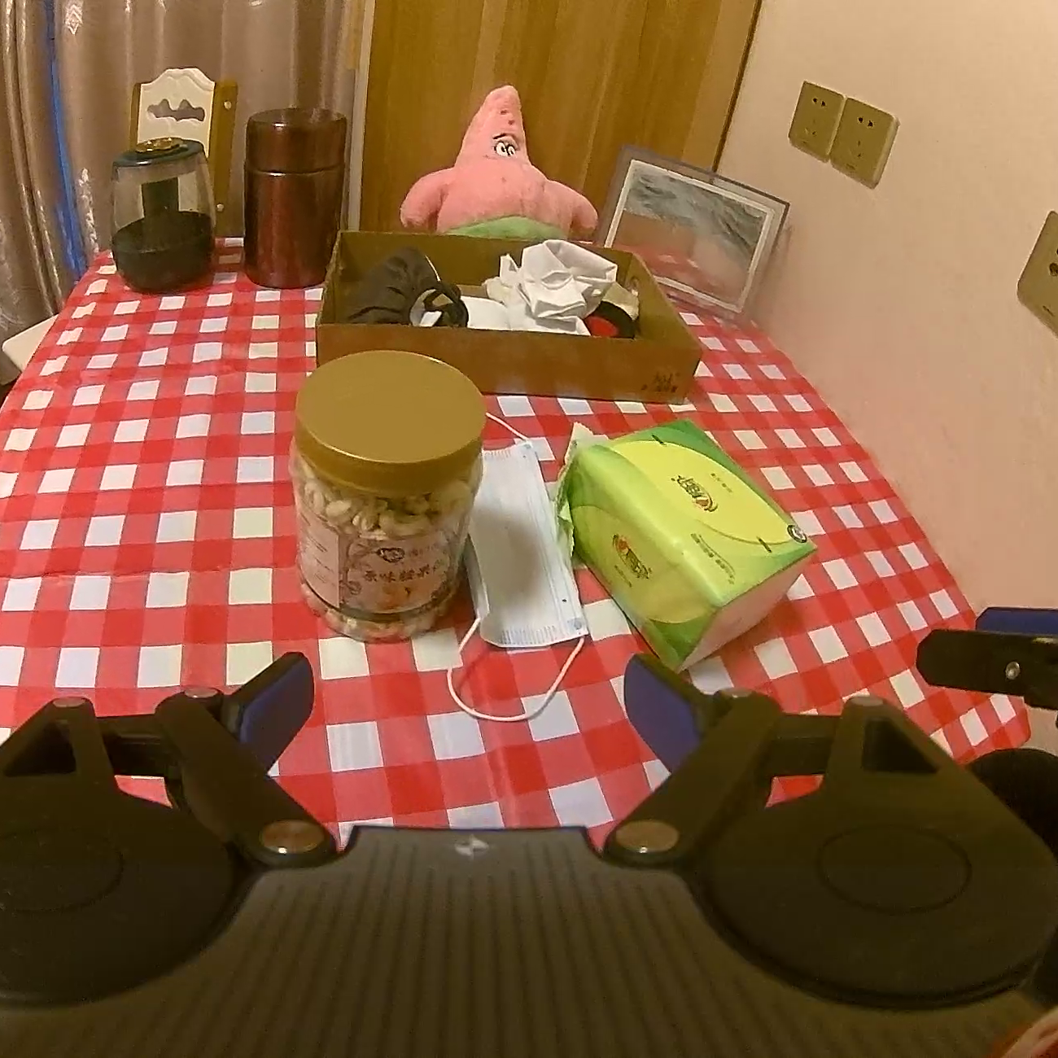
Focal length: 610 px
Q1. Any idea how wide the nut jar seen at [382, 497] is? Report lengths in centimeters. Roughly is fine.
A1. I'd estimate 9 cm.

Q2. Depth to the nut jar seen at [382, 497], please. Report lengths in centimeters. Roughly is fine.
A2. 27 cm, roughly.

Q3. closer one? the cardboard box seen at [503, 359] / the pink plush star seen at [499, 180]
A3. The cardboard box is nearer the lens.

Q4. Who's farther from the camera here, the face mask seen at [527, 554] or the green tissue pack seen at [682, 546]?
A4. Farther: the face mask

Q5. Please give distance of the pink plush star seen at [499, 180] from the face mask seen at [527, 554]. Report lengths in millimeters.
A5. It's about 437 mm.

